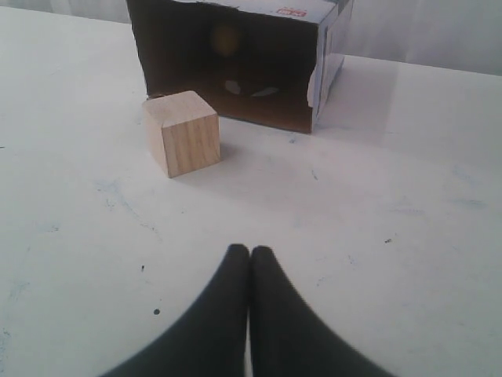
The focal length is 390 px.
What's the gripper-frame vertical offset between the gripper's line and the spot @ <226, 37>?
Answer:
6.1 centimeters up
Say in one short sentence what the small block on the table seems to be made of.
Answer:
The small block seems to be made of wood.
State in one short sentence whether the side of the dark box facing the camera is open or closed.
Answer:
The side of the box facing the camera is open.
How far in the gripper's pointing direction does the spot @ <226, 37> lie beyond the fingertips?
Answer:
Approx. 36.7 centimeters
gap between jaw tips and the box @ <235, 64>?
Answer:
Approx. 37.5 centimeters
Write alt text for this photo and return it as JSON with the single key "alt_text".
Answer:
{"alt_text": "A small pale block sits on a scuffed white surface in front of a box with a dark interior, with dark gripper fingers at the bottom of the view."}
